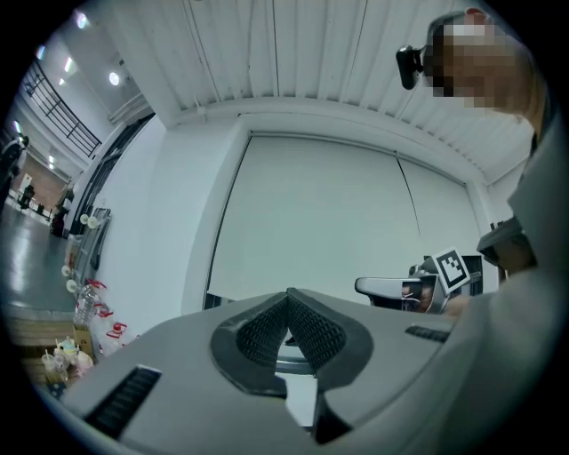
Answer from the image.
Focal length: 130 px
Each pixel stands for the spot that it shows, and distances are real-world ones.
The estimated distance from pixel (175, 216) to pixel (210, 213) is 23.7 centimetres.
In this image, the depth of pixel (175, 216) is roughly 73.3 centimetres.
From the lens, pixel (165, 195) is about 79.2 centimetres away.
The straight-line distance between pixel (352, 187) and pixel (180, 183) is 129.4 centimetres.
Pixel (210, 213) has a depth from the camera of 80.6 centimetres.
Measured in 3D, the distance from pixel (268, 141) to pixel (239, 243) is 97.8 centimetres.
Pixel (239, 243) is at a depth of 87.1 centimetres.
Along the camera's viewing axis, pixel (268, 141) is 115.3 centimetres out.
